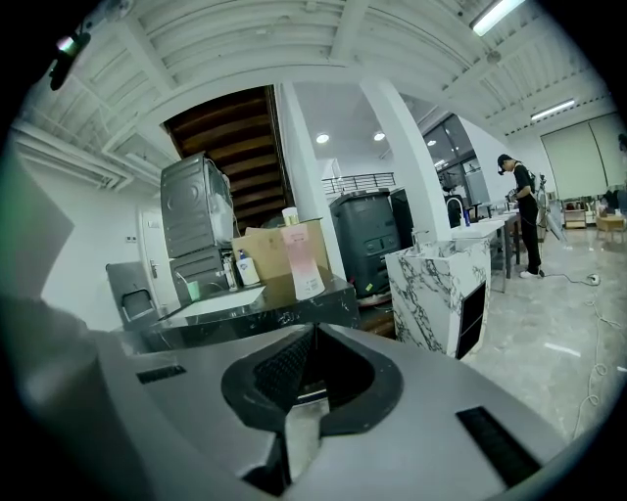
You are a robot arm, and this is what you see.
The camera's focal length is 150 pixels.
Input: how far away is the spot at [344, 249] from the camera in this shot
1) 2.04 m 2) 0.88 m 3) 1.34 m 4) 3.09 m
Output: 3) 1.34 m
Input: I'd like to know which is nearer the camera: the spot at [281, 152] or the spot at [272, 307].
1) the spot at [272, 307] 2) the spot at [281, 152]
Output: 1) the spot at [272, 307]
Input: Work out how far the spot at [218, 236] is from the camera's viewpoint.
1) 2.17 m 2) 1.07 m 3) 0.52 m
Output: 2) 1.07 m
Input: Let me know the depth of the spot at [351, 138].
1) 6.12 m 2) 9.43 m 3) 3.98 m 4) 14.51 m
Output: 3) 3.98 m
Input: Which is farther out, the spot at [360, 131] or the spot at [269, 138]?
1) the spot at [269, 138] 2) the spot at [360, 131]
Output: 2) the spot at [360, 131]
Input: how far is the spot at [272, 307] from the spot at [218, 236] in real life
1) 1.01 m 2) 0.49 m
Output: 1) 1.01 m
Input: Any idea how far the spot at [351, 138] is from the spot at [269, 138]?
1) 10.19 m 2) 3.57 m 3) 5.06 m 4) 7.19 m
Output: 2) 3.57 m
